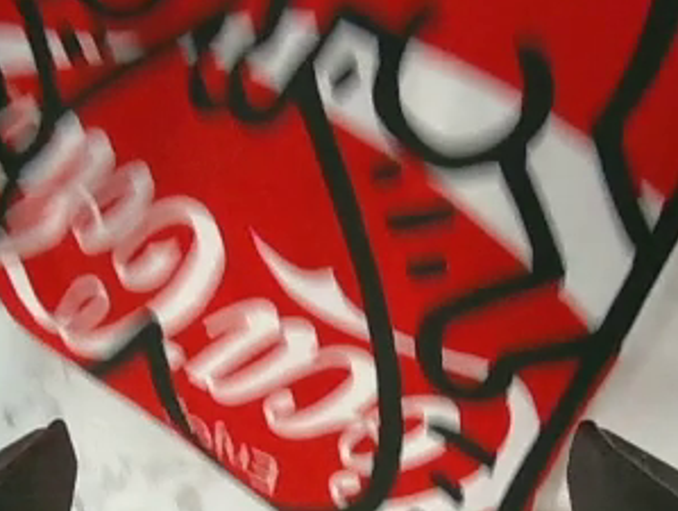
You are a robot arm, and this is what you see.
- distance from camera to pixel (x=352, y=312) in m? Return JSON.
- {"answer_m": 0.236}
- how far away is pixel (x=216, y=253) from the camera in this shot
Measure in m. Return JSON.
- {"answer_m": 0.254}
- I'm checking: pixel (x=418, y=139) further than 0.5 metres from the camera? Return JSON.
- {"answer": false}
